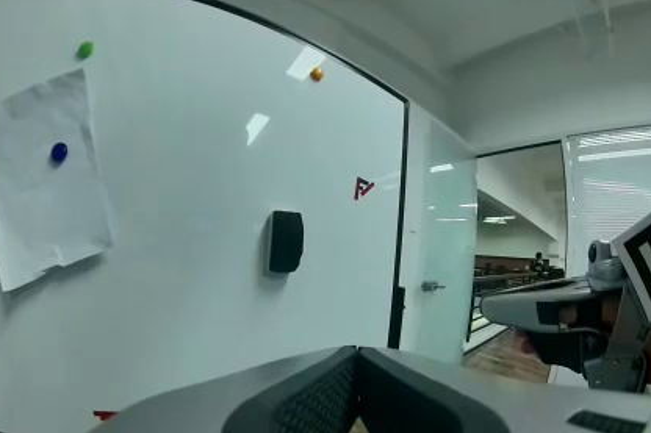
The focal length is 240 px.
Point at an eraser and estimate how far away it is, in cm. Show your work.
Position in the image: (284, 241)
Opposite edges: (284, 211), (284, 274)
Span in the image = 274 − 211 = 63 px
Physical span ≈ 11.5 cm
Depth = focal length × physical span / span in the image = 240 × 11.5 / 63 = 43.8 cm
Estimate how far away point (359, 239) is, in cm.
56.9
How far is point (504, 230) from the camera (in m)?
2.423
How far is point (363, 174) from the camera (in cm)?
57.7
